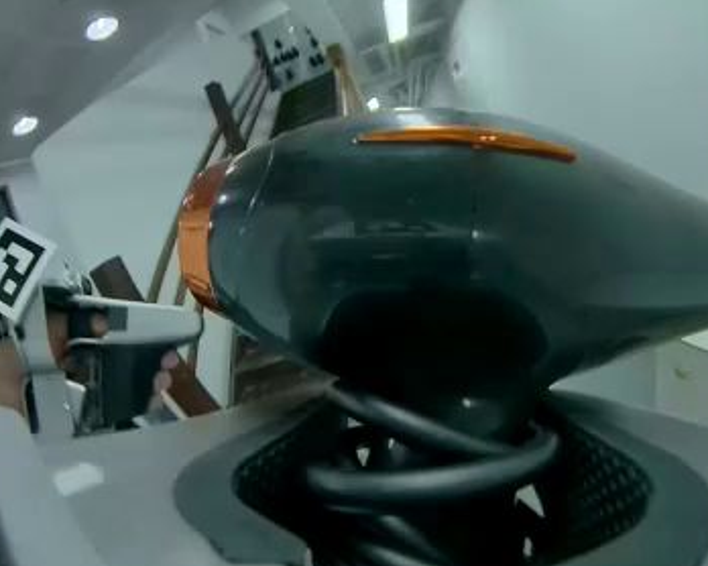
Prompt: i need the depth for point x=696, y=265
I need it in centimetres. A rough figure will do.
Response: 5 cm

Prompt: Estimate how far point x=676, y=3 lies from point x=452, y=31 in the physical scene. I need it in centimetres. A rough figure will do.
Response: 276 cm

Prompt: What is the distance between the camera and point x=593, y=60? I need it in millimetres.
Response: 827 mm

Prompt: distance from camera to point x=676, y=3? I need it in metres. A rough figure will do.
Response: 0.33 m

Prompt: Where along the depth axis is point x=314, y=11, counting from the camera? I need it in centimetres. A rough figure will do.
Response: 184 cm

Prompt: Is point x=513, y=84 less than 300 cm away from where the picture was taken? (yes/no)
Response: yes

